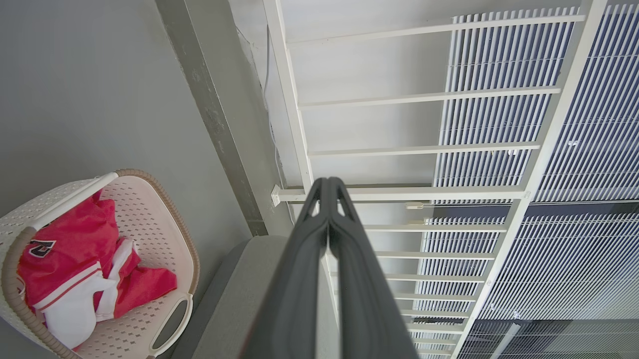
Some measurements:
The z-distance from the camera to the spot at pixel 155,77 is 56 cm.
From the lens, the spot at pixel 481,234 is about 107 cm away.
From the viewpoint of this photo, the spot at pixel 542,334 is 145 cm away.
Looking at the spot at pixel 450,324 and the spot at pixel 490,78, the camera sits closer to the spot at pixel 490,78.
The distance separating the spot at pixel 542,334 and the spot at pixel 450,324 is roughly 67 cm.
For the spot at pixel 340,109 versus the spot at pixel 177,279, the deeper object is the spot at pixel 340,109.
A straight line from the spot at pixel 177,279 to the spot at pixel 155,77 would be 46 cm long.
